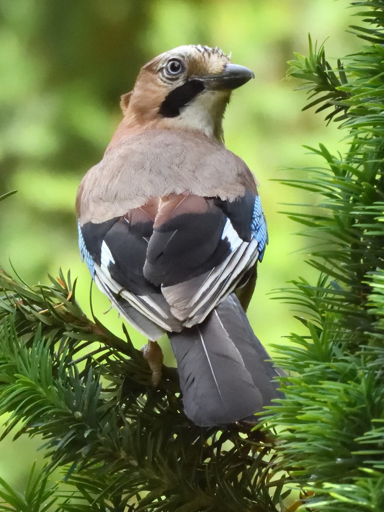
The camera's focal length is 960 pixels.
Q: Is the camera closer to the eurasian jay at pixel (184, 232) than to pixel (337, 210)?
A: nope
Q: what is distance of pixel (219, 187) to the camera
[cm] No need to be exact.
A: 74 cm
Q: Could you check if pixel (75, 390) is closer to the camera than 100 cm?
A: yep
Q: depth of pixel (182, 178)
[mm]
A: 745 mm
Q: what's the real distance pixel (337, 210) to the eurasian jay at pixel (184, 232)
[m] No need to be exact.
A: 0.19 m
